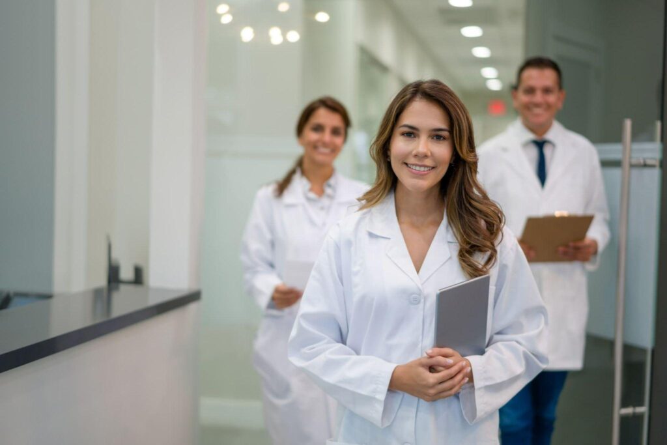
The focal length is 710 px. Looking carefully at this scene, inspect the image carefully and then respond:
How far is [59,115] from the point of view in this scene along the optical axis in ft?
8.35

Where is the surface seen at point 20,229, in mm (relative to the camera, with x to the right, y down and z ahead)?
(-1030, 21, 2350)

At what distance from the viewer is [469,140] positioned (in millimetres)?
1748

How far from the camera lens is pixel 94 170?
9.04 feet

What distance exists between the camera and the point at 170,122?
9.33 ft

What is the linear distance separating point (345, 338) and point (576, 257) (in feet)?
4.77

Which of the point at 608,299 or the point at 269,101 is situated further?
the point at 269,101

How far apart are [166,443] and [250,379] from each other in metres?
1.11

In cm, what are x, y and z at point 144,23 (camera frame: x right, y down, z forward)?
(-75, -79, 284)

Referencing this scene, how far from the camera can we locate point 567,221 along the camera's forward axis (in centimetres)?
268

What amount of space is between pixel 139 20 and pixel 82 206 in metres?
0.78

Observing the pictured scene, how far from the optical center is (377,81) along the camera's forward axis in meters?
4.00

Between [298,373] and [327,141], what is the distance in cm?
95

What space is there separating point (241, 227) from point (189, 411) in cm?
113

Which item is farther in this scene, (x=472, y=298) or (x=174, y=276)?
(x=174, y=276)

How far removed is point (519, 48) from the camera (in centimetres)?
369

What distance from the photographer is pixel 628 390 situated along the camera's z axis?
2740 mm

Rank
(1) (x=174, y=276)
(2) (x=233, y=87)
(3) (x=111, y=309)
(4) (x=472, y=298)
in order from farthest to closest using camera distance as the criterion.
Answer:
1. (2) (x=233, y=87)
2. (1) (x=174, y=276)
3. (3) (x=111, y=309)
4. (4) (x=472, y=298)

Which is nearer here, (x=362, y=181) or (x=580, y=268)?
(x=580, y=268)

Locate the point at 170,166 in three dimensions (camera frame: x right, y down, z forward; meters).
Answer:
(-0.65, -0.22, 2.86)

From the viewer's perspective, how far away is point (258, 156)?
12.4ft

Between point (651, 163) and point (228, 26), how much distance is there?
6.89 ft

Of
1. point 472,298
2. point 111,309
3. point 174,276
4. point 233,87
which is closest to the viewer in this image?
point 472,298
